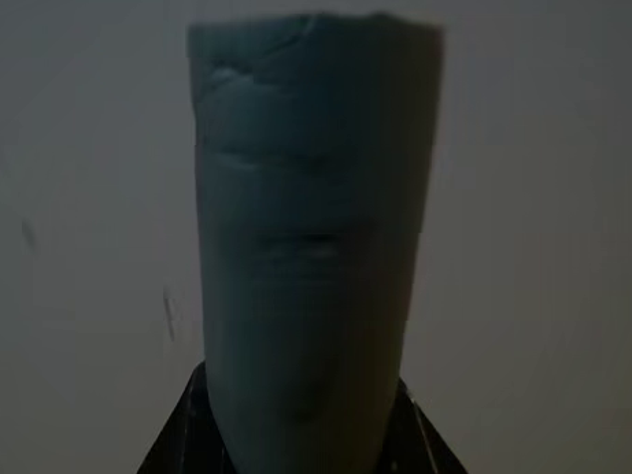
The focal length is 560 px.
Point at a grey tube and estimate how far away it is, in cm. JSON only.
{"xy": [313, 292], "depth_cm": 5.8}
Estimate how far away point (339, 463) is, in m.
0.07
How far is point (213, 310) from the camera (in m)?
0.07
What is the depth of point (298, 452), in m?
0.07
